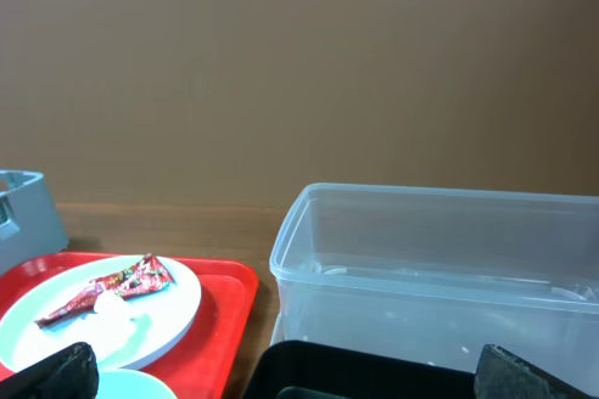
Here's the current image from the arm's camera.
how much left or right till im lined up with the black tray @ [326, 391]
31 mm to the right
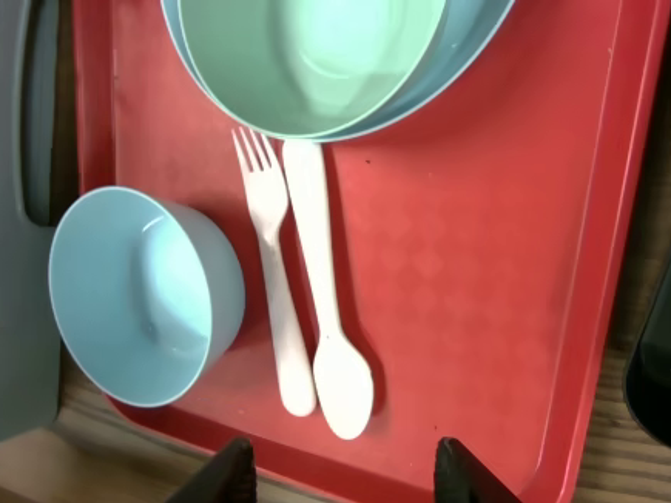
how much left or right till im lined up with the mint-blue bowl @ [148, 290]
126 mm to the left
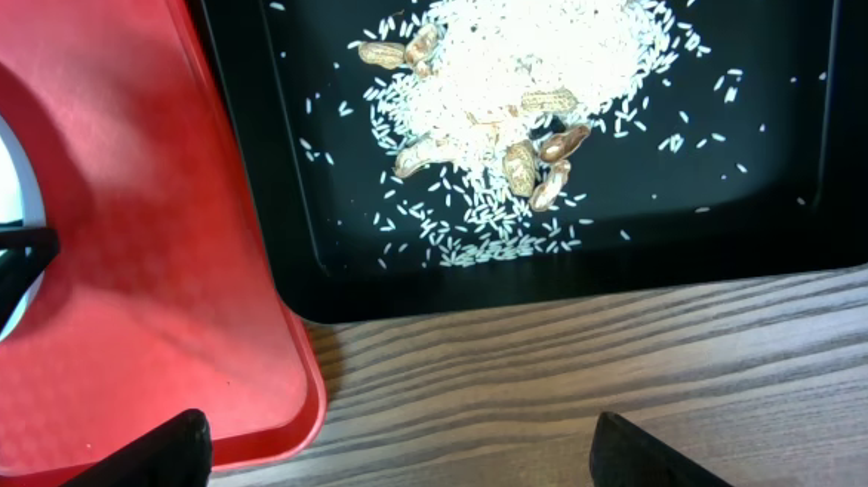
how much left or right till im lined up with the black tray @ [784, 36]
165 mm to the right
